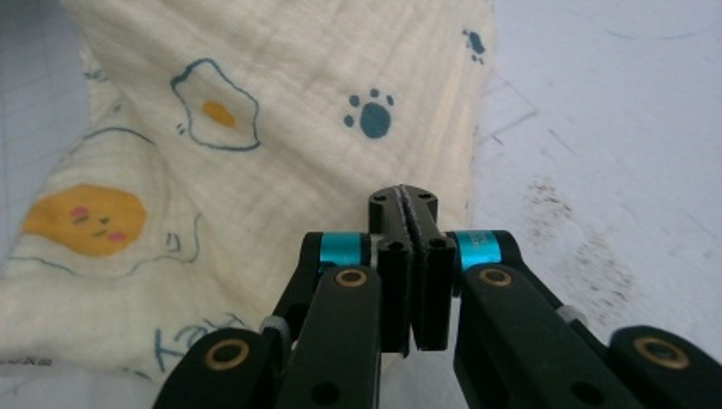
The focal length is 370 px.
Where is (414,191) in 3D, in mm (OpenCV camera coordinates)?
(16, -4, 107)

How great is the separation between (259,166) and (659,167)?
0.477 feet

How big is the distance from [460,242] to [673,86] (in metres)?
0.15

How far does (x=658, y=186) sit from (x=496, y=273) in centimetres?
10.5

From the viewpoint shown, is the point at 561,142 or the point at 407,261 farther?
the point at 561,142

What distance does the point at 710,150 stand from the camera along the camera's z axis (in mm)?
140

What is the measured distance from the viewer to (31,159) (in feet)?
0.55

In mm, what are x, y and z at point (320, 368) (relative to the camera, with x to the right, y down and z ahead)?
(-5, 22, 50)

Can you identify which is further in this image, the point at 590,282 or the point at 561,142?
the point at 561,142

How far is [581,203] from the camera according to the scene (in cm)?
13.4

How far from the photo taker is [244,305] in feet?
0.38

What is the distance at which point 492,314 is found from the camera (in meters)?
0.06

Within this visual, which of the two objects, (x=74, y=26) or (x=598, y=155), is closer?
(x=598, y=155)

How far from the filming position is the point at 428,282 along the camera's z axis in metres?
0.08

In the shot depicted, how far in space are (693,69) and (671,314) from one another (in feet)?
0.38

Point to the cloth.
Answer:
[281,111]

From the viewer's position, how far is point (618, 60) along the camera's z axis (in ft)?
0.55

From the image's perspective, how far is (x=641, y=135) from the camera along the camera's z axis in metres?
0.15
